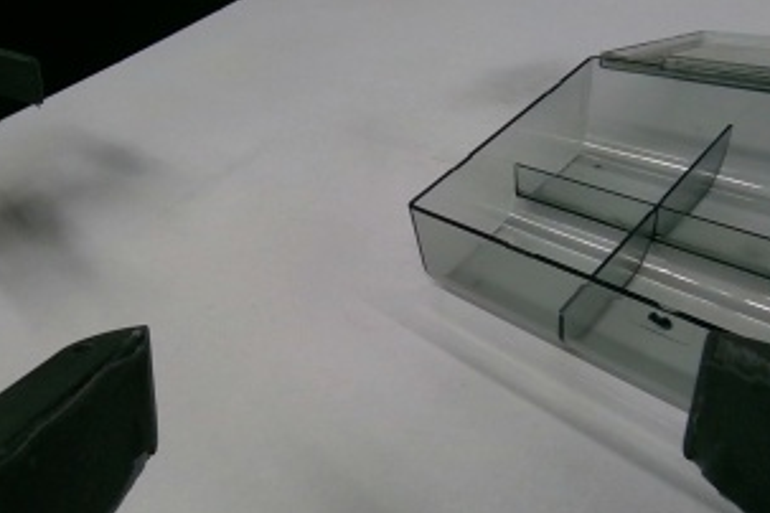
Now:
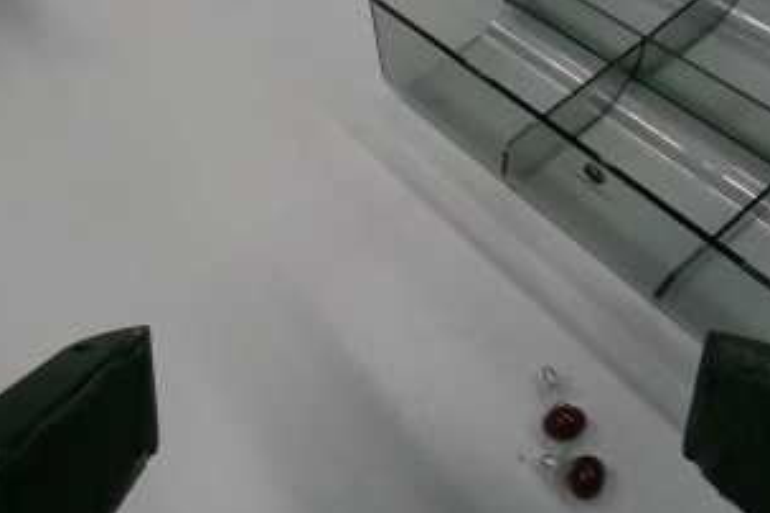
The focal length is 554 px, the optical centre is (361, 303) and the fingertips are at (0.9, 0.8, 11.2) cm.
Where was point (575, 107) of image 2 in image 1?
[612, 270]
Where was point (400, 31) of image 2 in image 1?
[437, 227]
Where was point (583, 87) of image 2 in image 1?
[613, 253]
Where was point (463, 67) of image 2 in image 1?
[501, 246]
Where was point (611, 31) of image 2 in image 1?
[621, 206]
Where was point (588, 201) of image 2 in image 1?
[650, 354]
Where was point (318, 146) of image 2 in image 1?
[371, 338]
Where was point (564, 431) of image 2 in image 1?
out of view
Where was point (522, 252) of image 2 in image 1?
[595, 412]
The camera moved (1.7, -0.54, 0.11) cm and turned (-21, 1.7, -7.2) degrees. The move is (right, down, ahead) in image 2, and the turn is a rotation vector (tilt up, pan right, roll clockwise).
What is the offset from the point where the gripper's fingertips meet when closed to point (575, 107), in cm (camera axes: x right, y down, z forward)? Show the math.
In image 1: (612, 270)
Lens distortion: small
With the camera's turn undone = (612, 270) rotated by (21, -1.7, 7.2) degrees = (628, 89)
Shift in x = 628 - 575 = 53 px
Pixels from centre = 628 - 361 = 267 px
Depth = (focal length * move right - pixels from centre * move ahead) / shift = (554 * 1.7 - 267 * 0.11) / 53 = (941.8 - 29.37) / 53 = 912.43 / 53 = 17.2 cm
Right of the camera = (x - centre x) * depth / focal length = (575 - 361) * 17.2 / 554 = 6.6 cm
Down from the camera = (y - centre y) * depth / focal length = (107 - 303) * 17.2 / 554 = -6.1 cm
From the fingertips = (right, down, depth) - fingertips = (6.6, -6.1, 17.2) - (0.9, 0.8, 11.2) = (5.7, -6.9, 6.0) cm
Between the fingers? no
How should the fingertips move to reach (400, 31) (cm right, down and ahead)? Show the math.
In image 1: (437, 227)
Lens distortion: small
With the camera's turn undone = (437, 227) rotated by (21, -1.7, 7.2) degrees = (453, 11)
Shift in x = 453 - 400 = 53 px
Pixels from centre = 453 - 361 = 92 px
Depth = (focal length * move right - pixels from centre * move ahead) / shift = (554 * 1.7 - 92 * 0.11) / 53 = (941.8 - 10.12) / 53 = 931.68 / 53 = 17.6 cm
Right of the camera = (x - centre x) * depth / focal length = (400 - 361) * 17.6 / 554 = 1.2 cm
Down from the camera = (y - centre y) * depth / focal length = (31 - 303) * 17.6 / 554 = -8.6 cm
From the fingertips = (right, down, depth) - fingertips = (1.2, -8.6, 17.6) - (0.9, 0.8, 11.2) = (0.3, -9.4, 6.4) cm
Between the fingers? no
